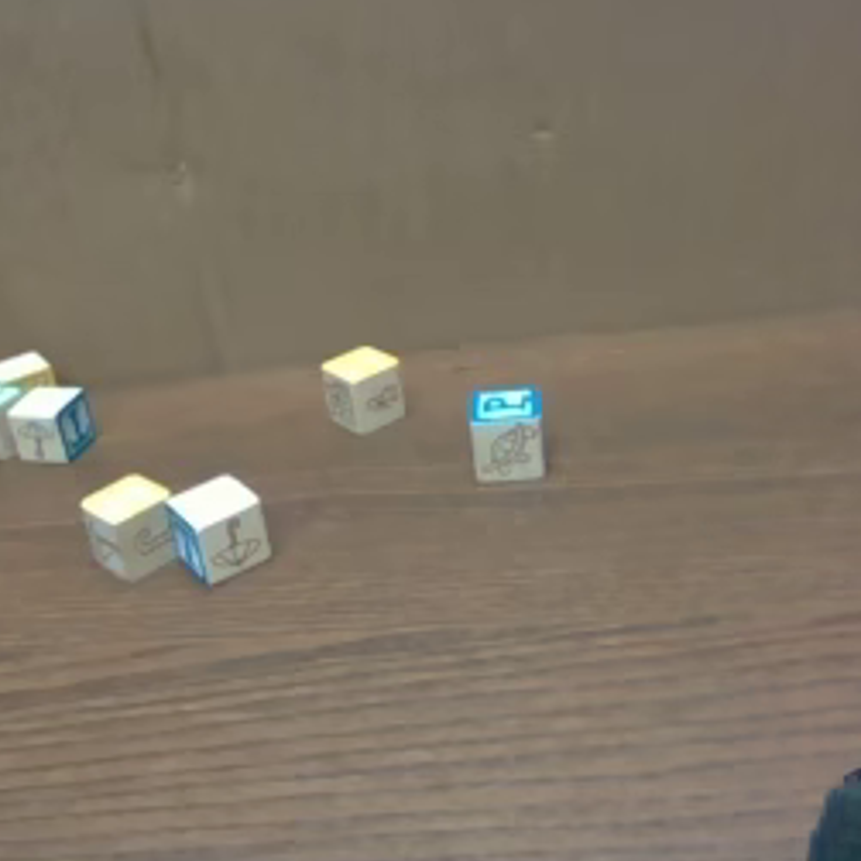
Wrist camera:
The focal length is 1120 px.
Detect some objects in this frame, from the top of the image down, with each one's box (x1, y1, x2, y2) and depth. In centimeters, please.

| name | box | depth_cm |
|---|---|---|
| wooden alphabet block | [322, 346, 405, 436] | 54.5 |
| blue and white block | [470, 388, 545, 484] | 47.9 |
| blue and white block | [7, 388, 96, 463] | 57.2 |
| white letter cube | [82, 473, 175, 580] | 46.4 |
| white letter cube | [168, 477, 271, 587] | 44.9 |

